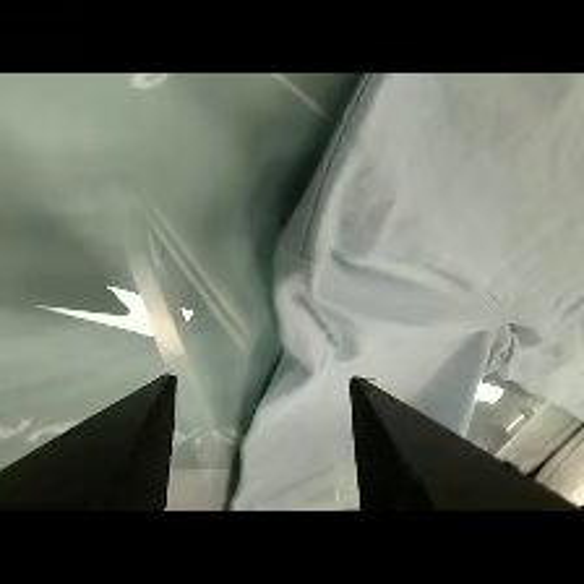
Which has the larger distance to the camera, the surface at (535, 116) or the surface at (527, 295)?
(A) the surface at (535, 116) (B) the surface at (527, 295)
(B) the surface at (527, 295)
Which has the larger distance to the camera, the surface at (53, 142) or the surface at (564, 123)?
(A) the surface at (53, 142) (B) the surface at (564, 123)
(B) the surface at (564, 123)
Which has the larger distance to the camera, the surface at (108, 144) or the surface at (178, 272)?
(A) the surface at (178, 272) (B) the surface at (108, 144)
(A) the surface at (178, 272)
